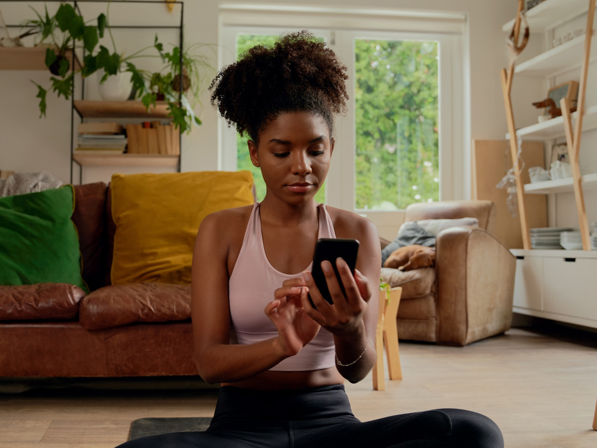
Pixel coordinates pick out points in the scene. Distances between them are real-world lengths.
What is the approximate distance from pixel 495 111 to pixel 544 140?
1.30 feet

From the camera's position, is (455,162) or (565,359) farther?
(455,162)

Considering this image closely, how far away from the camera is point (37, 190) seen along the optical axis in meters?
2.75

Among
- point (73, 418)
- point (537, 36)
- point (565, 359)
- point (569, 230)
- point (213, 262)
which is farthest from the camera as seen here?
point (537, 36)

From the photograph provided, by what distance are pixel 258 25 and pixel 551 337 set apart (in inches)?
113

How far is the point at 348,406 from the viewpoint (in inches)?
47.9

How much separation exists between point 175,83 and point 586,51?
7.79 ft

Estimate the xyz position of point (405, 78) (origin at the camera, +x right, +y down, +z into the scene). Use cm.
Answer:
(78, -108, 503)

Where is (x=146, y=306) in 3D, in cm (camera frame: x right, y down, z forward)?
(-51, 28, 213)

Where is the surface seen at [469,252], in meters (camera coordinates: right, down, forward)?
(0.92, 0.16, 3.65)

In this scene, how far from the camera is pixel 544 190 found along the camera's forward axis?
460 cm

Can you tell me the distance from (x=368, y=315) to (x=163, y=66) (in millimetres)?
3528

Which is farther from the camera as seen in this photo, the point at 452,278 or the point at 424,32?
the point at 424,32

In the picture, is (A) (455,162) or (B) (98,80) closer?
(B) (98,80)

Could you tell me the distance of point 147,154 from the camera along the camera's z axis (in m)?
4.06

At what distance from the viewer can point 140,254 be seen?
8.17 feet

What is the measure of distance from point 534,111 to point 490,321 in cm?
184

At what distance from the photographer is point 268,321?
45.8 inches

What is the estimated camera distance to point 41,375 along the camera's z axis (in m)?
2.11

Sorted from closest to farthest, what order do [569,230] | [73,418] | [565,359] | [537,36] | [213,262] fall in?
[213,262] → [73,418] → [565,359] → [569,230] → [537,36]

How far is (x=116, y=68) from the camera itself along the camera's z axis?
378 cm

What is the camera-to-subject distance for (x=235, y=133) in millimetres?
4806

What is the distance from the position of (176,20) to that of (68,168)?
4.13 feet
